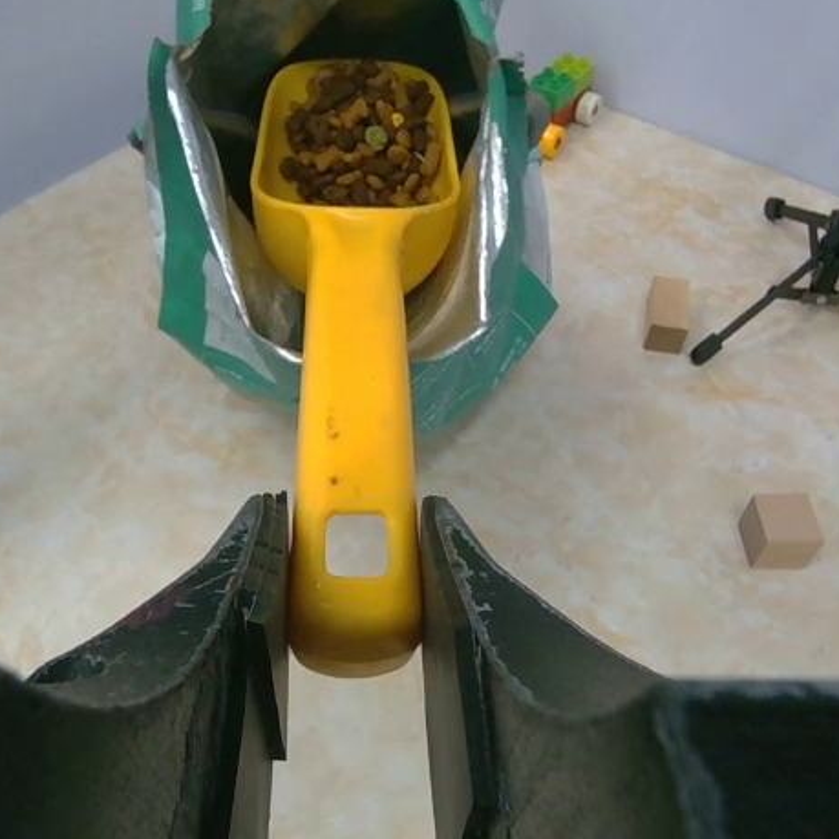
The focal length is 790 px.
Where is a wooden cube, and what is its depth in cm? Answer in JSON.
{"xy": [779, 527], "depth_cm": 41.8}
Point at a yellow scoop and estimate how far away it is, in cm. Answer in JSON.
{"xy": [353, 253], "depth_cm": 18.0}
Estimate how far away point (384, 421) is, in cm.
14.7
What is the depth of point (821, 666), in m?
0.400
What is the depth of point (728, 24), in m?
0.625
